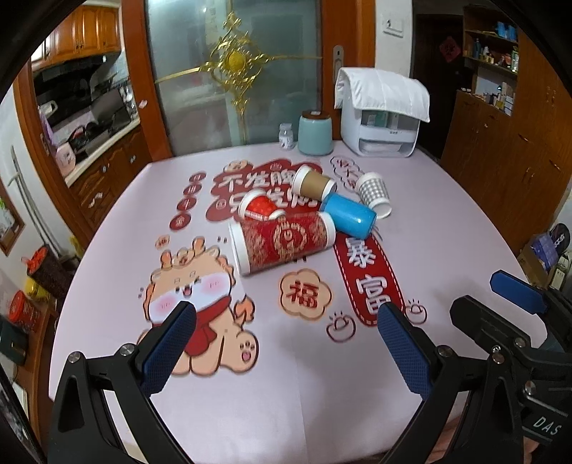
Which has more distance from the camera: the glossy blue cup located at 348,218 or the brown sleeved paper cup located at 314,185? The brown sleeved paper cup.
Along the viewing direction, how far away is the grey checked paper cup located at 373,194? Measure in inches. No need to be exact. Roughly 17 inches.
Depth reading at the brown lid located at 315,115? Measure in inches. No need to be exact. Roughly 24 inches.
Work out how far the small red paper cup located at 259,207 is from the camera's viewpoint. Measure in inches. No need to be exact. Roughly 16 inches.
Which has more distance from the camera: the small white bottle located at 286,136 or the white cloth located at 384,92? The small white bottle.
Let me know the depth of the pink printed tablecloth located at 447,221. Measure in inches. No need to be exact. Roughly 18 inches.
